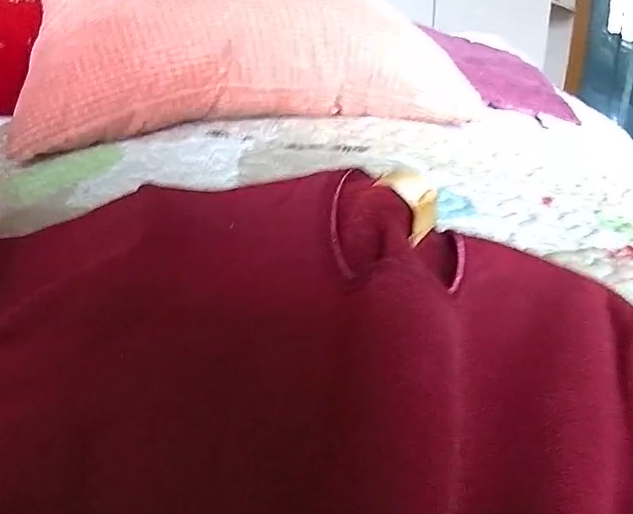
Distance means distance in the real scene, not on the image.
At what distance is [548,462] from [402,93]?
36.6 cm

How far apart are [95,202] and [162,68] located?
13.5 centimetres

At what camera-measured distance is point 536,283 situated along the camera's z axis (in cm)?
23.7

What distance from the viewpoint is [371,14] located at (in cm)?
43.9

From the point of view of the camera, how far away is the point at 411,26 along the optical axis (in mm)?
463

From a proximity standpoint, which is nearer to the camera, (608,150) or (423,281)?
(423,281)

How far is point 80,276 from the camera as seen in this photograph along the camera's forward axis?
0.209m

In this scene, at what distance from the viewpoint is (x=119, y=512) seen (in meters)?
0.115

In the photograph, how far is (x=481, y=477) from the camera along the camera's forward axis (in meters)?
0.139

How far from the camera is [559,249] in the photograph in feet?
0.946

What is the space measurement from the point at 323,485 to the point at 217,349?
6.7cm

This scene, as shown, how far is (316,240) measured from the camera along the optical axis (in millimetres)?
233

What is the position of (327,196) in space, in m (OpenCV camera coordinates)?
(0.006, -0.030, 0.258)

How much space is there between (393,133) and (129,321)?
311 mm

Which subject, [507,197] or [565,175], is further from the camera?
[565,175]

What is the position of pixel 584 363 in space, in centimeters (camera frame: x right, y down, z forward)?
(11.0, 3.4, 19.1)

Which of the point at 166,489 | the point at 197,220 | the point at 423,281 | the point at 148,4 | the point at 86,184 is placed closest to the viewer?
the point at 166,489

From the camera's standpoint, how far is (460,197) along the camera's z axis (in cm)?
33.4

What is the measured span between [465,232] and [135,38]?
0.894 ft

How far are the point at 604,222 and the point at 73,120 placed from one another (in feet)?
1.262

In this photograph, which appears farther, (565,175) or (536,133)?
(536,133)

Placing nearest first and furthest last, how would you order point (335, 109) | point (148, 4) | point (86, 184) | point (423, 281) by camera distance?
point (423, 281)
point (86, 184)
point (148, 4)
point (335, 109)

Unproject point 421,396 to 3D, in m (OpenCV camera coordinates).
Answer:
(0.030, 0.038, 0.142)
